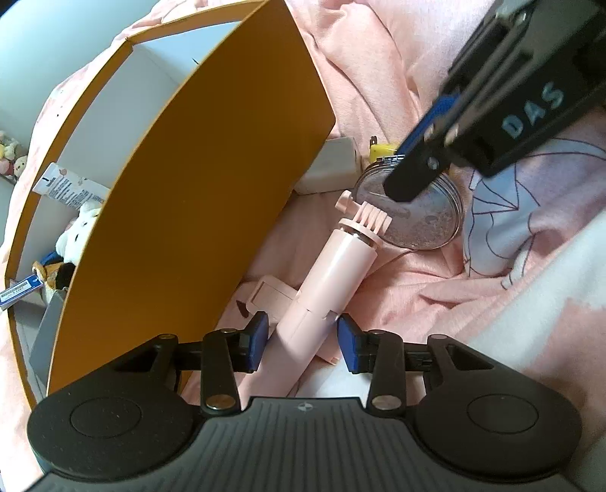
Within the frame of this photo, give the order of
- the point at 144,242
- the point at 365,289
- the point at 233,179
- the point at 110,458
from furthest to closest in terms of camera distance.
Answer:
the point at 365,289 → the point at 233,179 → the point at 144,242 → the point at 110,458

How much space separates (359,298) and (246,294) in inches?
3.56

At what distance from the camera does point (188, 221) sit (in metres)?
0.151

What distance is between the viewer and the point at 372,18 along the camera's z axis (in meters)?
0.194

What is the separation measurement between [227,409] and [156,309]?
0.399ft

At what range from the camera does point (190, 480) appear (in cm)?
3.5

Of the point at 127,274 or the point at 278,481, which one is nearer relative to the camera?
the point at 278,481

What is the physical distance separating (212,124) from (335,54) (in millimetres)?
173

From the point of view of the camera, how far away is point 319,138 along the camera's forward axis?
8.78 inches

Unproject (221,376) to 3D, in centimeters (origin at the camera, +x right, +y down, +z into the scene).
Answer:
(-2.4, 3.6, 7.3)

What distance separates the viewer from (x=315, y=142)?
0.222 metres

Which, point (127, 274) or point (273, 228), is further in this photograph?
point (273, 228)

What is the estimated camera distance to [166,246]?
0.144 metres

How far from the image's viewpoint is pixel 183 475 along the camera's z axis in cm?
3.6

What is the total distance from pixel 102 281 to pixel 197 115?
0.096 meters

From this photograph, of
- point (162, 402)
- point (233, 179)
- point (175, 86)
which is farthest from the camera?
point (175, 86)

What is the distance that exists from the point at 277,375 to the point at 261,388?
13mm

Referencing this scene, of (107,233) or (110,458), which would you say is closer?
(110,458)

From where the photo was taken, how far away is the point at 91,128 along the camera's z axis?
8.82 inches

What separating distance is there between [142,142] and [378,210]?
12.8cm

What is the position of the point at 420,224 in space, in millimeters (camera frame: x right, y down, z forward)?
(71, -17, 161)

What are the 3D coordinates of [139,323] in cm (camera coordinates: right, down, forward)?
(-10.0, 4.3, 14.7)

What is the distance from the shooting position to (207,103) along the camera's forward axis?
123mm
